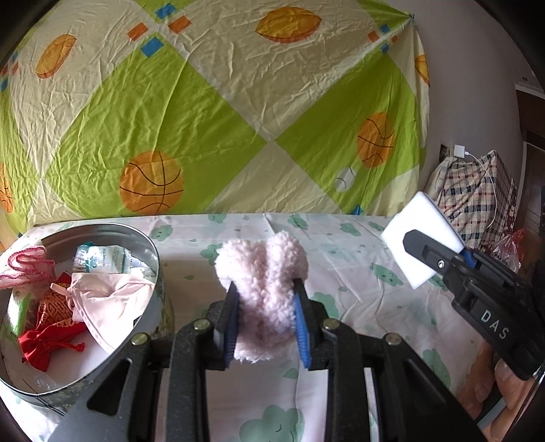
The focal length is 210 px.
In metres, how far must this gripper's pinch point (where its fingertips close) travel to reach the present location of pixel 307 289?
0.142

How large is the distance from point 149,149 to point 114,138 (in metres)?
0.086

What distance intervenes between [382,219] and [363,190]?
0.107 metres

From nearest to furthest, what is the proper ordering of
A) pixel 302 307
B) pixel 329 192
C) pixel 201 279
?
pixel 302 307 → pixel 201 279 → pixel 329 192

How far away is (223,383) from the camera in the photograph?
0.137 m

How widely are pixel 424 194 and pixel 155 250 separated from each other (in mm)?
247

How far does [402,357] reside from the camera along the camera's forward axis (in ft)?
0.173

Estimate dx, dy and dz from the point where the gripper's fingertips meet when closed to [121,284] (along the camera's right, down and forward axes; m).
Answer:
(-0.139, 0.015, 0.031)

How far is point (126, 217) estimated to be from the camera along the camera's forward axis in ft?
1.300

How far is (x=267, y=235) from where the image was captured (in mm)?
390

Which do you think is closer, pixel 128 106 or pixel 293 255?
pixel 293 255

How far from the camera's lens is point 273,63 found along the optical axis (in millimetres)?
315

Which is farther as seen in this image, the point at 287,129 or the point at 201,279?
the point at 287,129

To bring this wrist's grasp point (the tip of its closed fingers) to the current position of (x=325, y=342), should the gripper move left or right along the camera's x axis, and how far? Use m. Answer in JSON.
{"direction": "right", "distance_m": 0.023}

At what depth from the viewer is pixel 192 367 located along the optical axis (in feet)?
0.174

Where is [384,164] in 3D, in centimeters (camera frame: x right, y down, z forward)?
(33.3, -19.2, 49.7)

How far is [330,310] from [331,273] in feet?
0.255

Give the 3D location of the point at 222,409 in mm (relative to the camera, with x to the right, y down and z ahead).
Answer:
(-34, 137, 115)

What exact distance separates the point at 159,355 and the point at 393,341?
0.300ft

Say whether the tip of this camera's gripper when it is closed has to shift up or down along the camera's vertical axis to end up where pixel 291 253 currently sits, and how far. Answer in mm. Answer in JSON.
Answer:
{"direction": "up", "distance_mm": 23}

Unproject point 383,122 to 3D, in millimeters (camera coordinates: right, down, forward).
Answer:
(315, -296, 437)

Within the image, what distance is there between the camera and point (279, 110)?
370mm

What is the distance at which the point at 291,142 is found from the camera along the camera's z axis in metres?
0.421

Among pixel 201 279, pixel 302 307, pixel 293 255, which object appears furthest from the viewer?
pixel 201 279

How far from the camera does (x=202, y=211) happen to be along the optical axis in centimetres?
45.4

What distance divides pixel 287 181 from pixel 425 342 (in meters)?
0.420

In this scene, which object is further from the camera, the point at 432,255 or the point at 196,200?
the point at 196,200
